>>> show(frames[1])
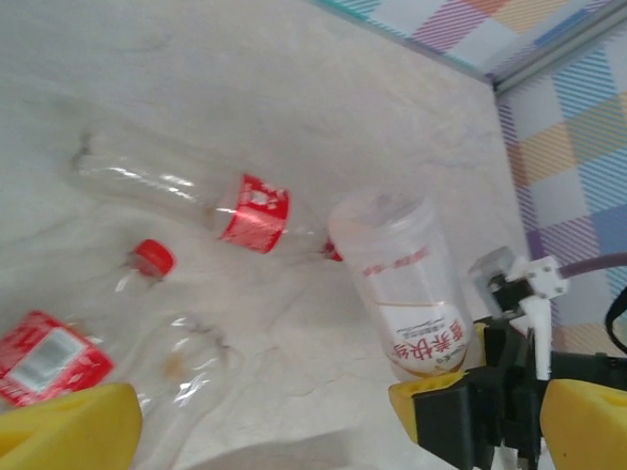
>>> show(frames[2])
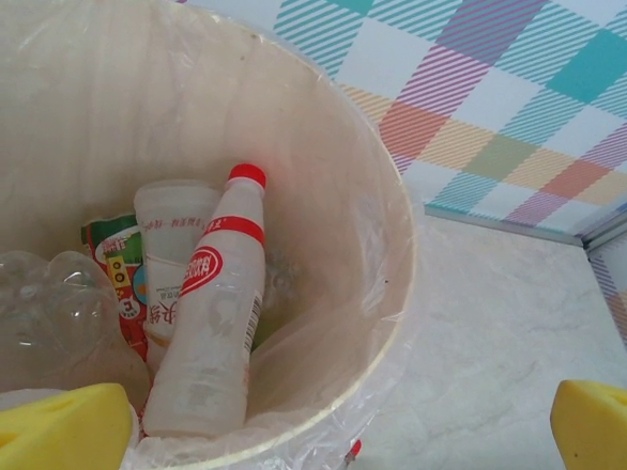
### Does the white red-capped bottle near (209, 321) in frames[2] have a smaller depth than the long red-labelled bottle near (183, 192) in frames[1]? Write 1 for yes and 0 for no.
1

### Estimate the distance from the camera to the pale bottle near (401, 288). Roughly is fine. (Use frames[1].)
Approx. 10 inches.

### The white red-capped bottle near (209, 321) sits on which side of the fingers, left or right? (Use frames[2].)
Left.

